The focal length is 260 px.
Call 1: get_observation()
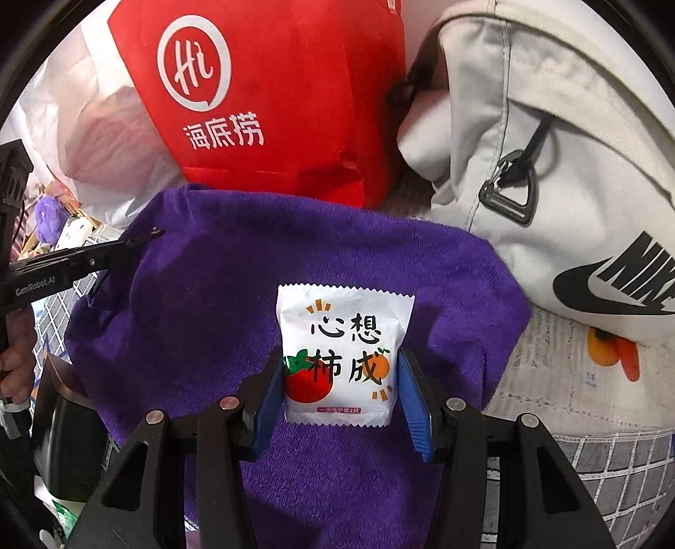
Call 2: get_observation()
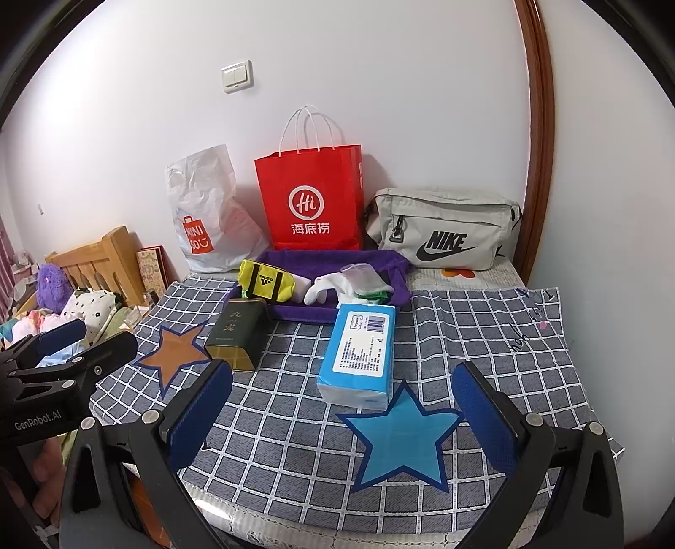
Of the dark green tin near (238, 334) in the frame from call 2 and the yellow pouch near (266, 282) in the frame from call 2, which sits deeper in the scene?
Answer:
the yellow pouch
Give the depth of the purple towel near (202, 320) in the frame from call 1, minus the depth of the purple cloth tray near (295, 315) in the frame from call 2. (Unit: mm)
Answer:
-288 mm
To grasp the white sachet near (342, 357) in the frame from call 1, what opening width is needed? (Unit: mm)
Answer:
51 mm
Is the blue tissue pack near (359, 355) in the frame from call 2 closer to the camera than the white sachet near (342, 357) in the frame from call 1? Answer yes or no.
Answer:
no
